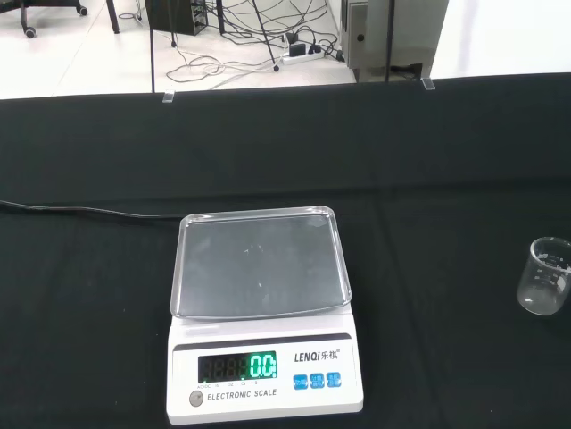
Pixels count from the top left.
1. Who's farther from the camera here, the spot at pixel 515,298 or the spot at pixel 459,220?
I'd go with the spot at pixel 459,220.
2. What distance is the spot at pixel 69,310 from the camera at?
652 mm, roughly.
3. How far into the scene is the spot at pixel 437,228, counting from the camera?
The camera is 746 mm from the spot at pixel 437,228.
4. camera to the spot at pixel 294,63 distance pls
Looks like 2796 mm.
5. Under 300 mm from the camera, the spot at pixel 105,236?
No.
